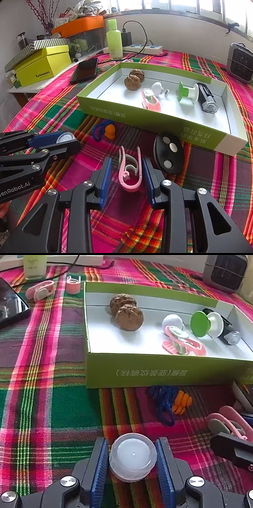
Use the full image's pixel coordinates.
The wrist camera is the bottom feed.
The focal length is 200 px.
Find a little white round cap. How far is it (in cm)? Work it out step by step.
Position in the image: (133, 457)
Edge pixels: (113, 442), (150, 471)
Span in pixels = √((150 − 113)² + (471 − 442)²) = 47 px
Actual span ≈ 2.7 cm
Depth = focal length × actual span / span in pixels = 200 × 2.7 / 47 = 11.5 cm
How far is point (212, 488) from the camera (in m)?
0.072
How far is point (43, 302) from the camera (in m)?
0.237
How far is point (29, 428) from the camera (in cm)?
12.5
